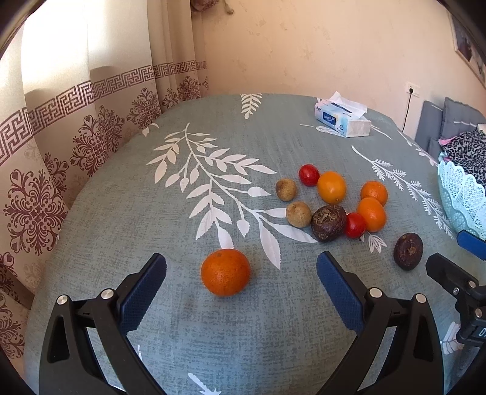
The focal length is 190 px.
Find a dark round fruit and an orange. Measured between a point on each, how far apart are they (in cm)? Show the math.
Dark round fruit: pixel (328, 222), depth: about 16.7 cm
Orange: pixel (225, 270), depth: about 12.5 cm
Offset across the image: about 9.9 cm
Depth offset = 16.7 - 12.5 = 4.2 cm
Distance = sqrt(offset across the image^2 + depth offset^2) = sqrt(9.9^2 + 4.2^2) = 10.8 cm
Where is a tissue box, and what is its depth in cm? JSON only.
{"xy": [331, 114], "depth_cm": 36.1}
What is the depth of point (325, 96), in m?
0.974
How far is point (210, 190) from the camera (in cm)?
24.0
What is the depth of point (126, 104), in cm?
41.3
